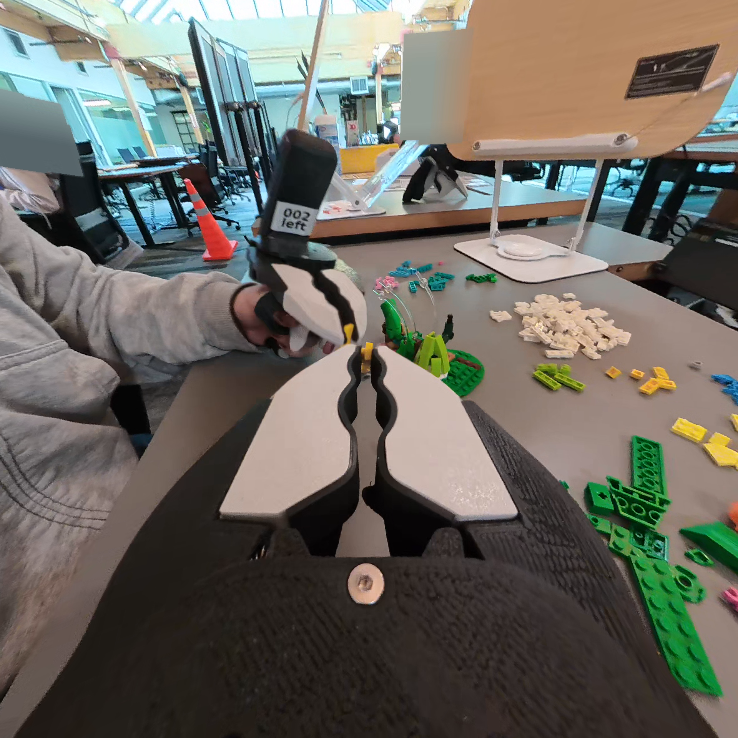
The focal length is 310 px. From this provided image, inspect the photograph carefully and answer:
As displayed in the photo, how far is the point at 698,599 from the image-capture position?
0.148 meters

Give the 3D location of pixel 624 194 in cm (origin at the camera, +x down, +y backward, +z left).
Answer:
(-220.0, -389.9, -322.1)

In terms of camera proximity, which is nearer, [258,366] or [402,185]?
[258,366]

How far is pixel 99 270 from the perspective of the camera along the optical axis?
13.33 inches

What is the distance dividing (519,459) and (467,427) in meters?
0.015

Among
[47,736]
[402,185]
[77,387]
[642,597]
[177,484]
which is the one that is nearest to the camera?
[47,736]

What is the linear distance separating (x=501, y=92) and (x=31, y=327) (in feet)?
2.102

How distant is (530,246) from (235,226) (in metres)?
4.174

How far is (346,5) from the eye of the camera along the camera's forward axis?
499.5 centimetres

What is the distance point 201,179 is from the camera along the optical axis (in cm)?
366.0

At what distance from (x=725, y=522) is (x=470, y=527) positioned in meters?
0.223

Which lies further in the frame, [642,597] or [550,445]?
[550,445]

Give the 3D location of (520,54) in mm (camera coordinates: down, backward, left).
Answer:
(-448, -441, -215)

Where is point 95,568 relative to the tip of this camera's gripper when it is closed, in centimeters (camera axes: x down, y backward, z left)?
(12.2, -3.3, 15.6)

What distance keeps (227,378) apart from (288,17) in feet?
23.778

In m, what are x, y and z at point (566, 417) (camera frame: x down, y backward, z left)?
(0.039, -0.248, -0.158)

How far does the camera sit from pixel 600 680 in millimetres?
41

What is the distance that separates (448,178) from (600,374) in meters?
0.673

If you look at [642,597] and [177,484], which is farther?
[642,597]

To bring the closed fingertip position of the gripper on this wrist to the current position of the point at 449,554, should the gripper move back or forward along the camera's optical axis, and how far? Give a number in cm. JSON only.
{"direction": "back", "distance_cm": 8.8}

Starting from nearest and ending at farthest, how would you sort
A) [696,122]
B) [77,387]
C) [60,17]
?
1. [77,387]
2. [696,122]
3. [60,17]

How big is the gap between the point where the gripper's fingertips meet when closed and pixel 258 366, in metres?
0.224

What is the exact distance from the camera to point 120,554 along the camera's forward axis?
18.3 centimetres

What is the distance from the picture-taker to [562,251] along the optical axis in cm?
54.4

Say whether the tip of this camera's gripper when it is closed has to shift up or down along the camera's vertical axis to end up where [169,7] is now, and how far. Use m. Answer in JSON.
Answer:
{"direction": "up", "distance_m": 5.608}

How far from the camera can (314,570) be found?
0.169 ft

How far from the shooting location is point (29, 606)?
7.95 inches
